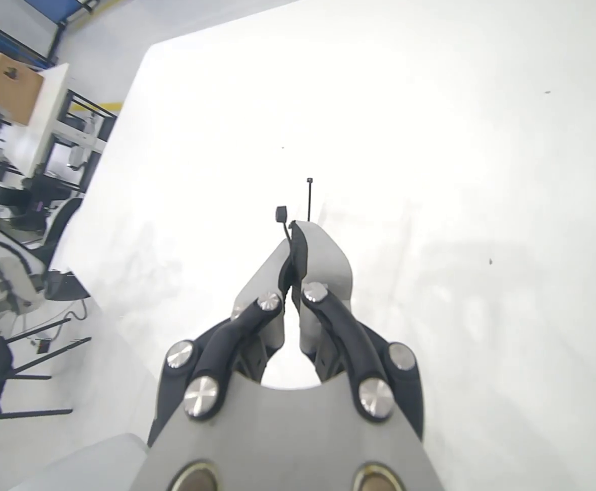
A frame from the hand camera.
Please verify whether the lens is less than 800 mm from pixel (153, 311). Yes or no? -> Yes
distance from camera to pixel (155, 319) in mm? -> 346 mm
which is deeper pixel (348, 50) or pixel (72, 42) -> Pixel (72, 42)
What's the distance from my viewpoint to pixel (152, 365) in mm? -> 328 mm
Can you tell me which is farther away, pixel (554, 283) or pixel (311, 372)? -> Pixel (311, 372)
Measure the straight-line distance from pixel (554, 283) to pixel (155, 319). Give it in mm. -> 445 mm
